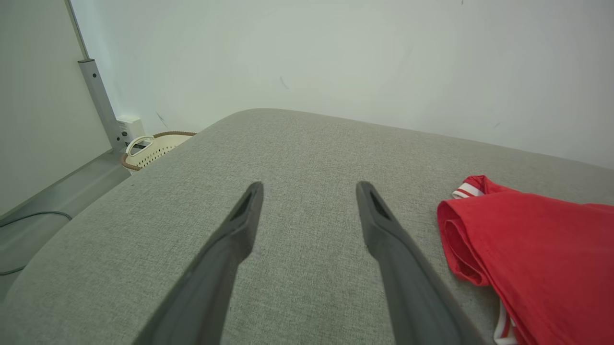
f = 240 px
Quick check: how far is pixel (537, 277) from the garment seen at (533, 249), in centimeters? 2.7 centimeters.
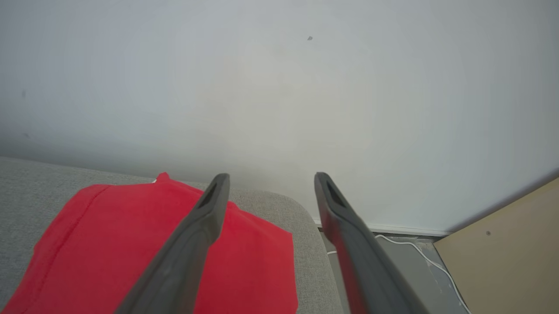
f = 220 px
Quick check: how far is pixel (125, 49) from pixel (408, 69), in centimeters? 40.8 centimeters.
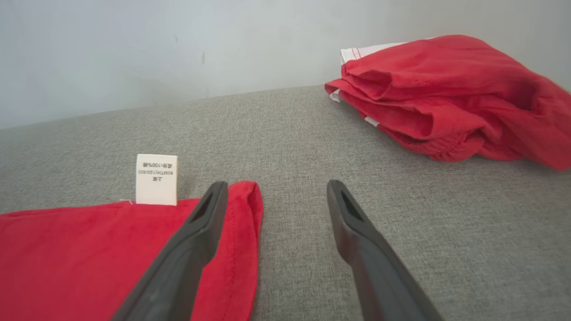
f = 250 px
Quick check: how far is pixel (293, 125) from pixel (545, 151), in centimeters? 16.8 centimeters.
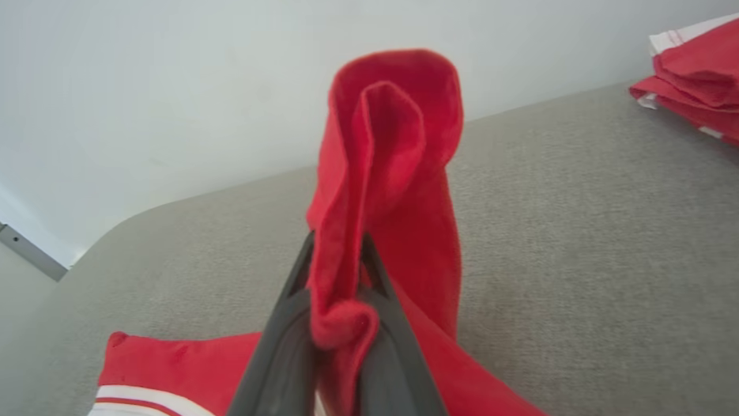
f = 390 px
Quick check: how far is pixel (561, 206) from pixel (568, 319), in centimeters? 7.6 centimeters.
